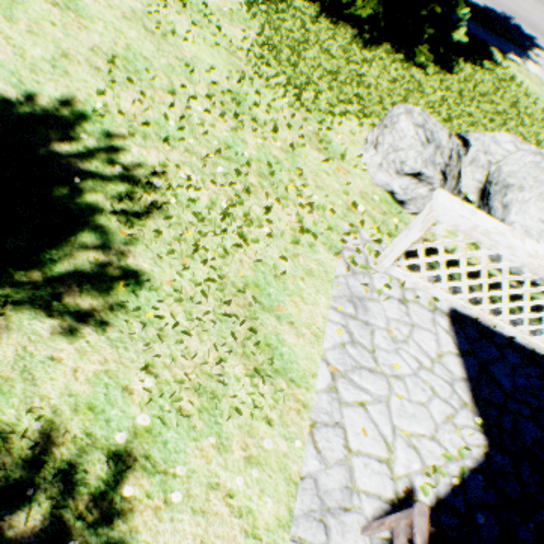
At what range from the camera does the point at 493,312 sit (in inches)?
263

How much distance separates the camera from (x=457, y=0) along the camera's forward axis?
10870 millimetres

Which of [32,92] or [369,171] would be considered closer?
[32,92]

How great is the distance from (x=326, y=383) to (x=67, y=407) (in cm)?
240

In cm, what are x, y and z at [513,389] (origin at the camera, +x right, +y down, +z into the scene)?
(279, 141, 584)

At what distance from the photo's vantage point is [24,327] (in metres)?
3.56

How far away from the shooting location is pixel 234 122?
6.76 m

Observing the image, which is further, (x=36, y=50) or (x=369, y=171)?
(x=369, y=171)

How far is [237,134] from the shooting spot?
6.61 meters

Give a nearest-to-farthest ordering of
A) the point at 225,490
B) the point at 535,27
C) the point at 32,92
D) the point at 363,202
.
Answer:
the point at 225,490 → the point at 32,92 → the point at 363,202 → the point at 535,27

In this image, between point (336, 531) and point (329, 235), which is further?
point (329, 235)

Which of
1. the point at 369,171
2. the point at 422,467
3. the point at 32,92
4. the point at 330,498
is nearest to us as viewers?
the point at 330,498

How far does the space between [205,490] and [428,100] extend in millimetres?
9177

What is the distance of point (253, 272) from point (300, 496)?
2313mm

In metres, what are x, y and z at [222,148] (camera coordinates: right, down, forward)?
(-0.65, -1.50, 6.27)

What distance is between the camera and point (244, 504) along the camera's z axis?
3.47 meters

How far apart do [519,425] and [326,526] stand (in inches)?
115

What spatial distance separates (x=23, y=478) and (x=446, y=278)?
5602 millimetres

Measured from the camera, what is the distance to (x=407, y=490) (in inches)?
167

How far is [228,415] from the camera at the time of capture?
3898 millimetres

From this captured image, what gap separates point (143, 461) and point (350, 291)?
3150 mm

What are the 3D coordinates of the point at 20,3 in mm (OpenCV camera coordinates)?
(-3204, -3344, 6280)

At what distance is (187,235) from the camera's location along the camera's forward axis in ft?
16.5
